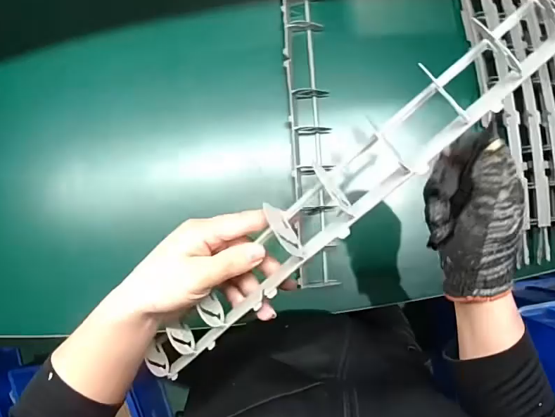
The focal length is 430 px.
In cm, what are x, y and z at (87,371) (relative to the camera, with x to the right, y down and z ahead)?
(-15.6, 13.5, 31.2)

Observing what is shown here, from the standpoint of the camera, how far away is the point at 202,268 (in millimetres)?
305

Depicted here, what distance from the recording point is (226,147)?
1.781 ft

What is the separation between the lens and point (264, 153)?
535 mm

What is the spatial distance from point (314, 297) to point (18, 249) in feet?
1.365

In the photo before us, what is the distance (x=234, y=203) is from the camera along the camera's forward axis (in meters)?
0.528

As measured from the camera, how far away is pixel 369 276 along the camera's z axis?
0.528 m

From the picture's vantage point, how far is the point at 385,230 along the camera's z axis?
1.738 feet

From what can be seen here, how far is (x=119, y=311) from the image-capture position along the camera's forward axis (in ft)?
1.020

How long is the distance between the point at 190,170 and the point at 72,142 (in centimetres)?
18.6

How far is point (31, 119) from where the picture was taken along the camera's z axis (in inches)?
21.96

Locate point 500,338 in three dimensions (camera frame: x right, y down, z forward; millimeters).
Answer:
(181, 105, 305)

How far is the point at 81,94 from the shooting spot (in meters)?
0.570

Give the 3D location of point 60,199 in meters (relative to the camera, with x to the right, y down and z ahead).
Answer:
(-0.297, -0.012, 0.539)
